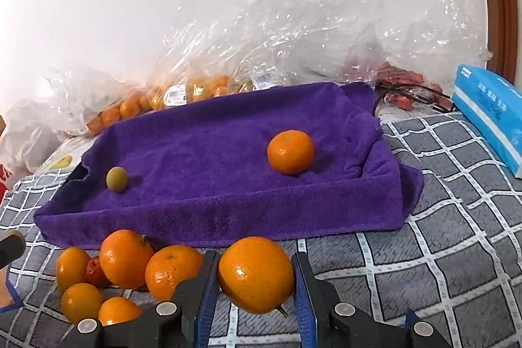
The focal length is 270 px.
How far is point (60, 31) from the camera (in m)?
0.425
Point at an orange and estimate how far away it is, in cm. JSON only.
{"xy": [254, 270], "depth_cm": 9.8}
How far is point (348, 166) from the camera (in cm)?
21.7
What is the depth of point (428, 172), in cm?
18.9
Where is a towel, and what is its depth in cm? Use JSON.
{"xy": [203, 184], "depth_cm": 24.4}
